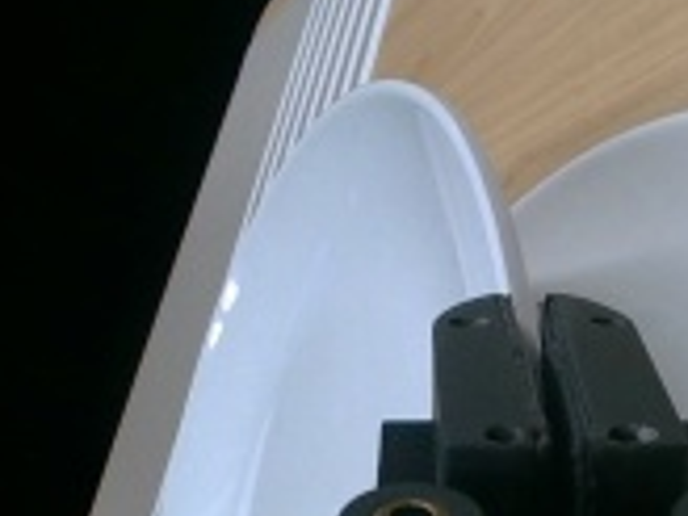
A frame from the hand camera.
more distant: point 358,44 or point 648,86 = point 358,44
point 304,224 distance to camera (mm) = 228
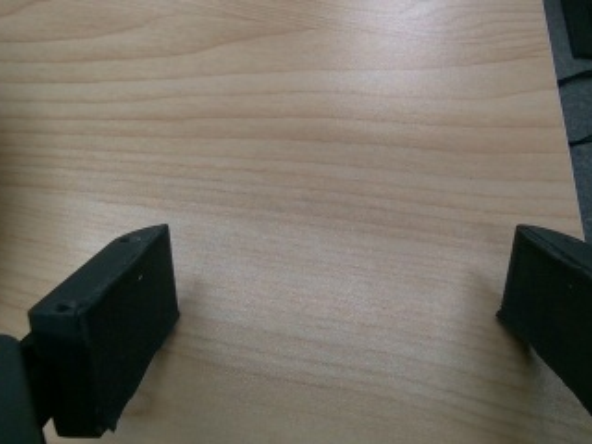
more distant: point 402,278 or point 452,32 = point 452,32
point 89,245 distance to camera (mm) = 113
